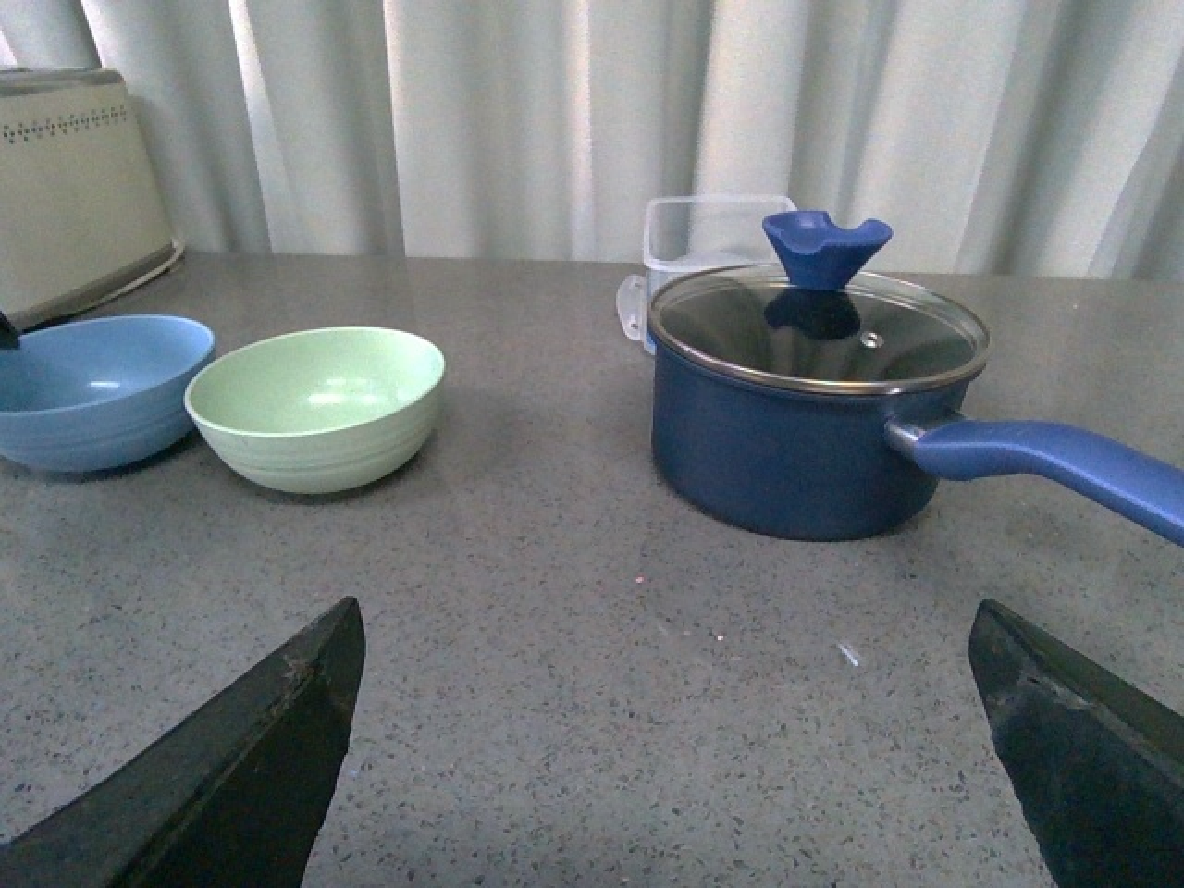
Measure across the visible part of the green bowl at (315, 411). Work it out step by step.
True size ≈ 12.5 cm
Edge pixels: (187, 410), (439, 410)
Size in the image = 439 − 187 = 252 px
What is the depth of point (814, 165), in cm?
71.7
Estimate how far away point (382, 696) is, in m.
0.28
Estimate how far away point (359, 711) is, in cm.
27.5
